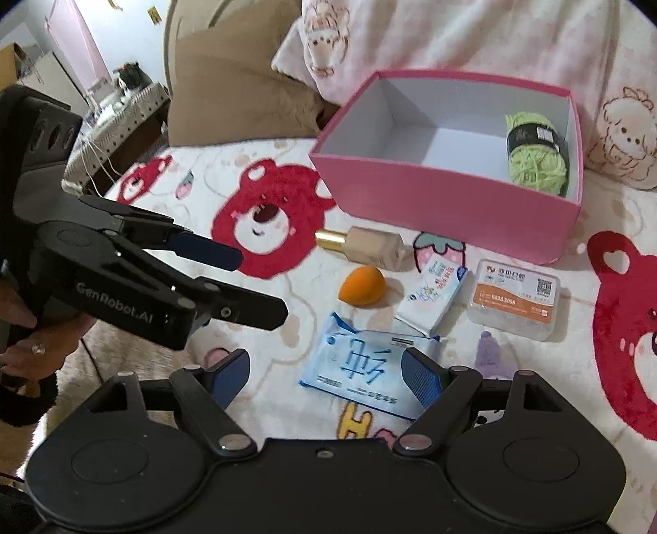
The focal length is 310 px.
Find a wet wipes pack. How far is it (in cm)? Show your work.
Location: (352, 364)
Opposite edges: (359, 404), (378, 331)
Span in pixels = sqrt((378 - 359)^2 + (404 - 331)^2) = 75 px
Physical span: about 7.2 cm
Depth = focal length * physical span / span in pixels = 310 * 7.2 / 75 = 29.8 cm
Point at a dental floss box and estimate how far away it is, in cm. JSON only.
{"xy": [423, 308], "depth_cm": 28.7}
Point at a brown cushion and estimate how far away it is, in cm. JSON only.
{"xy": [229, 97], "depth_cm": 55.9}
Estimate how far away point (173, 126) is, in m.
0.734
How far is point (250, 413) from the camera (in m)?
0.311
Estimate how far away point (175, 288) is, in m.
0.116
